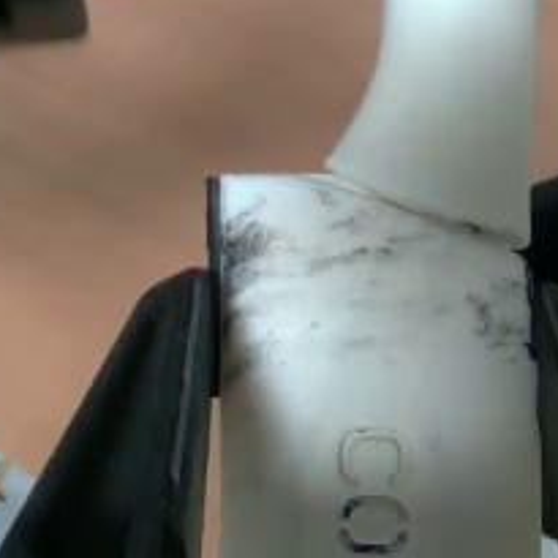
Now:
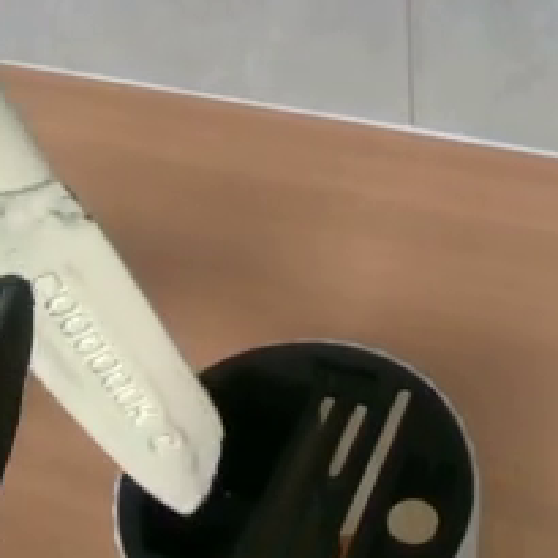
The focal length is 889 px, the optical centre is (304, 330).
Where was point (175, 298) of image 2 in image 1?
hidden
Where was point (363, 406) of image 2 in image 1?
out of view
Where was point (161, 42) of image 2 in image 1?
out of view
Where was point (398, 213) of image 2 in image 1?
out of view
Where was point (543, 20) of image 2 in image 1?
out of view
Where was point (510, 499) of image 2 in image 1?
out of view
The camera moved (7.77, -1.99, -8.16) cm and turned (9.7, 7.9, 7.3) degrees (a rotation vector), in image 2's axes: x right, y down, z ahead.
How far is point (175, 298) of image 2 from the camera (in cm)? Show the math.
Match in image 1: hidden, so can't triangulate
Depth: about 74.5 cm
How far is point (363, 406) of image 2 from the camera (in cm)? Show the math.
Match in image 1: out of view, so can't triangulate
Depth: about 38.3 cm
